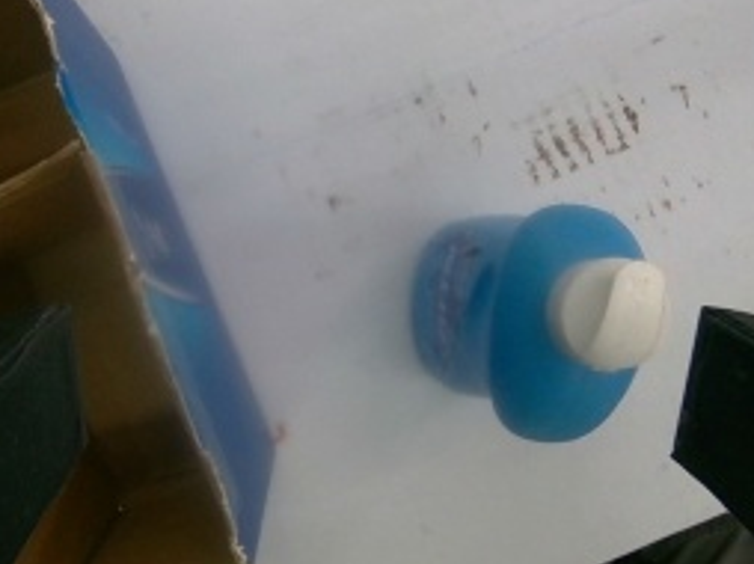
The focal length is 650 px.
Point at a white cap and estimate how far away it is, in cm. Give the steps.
Pixel: (607, 304)
Endpoints: (608, 259), (608, 369)
Size in pixels = 369 - 259 = 110 px
Actual size ≈ 3.2 cm
Distance = focal length × actual size / size in pixels = 650 × 3.2 / 110 = 18.9 cm
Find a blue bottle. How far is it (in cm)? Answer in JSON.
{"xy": [541, 307], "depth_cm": 19.9}
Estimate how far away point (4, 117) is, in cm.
36.1
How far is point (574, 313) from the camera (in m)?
0.18
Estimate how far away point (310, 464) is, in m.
0.37
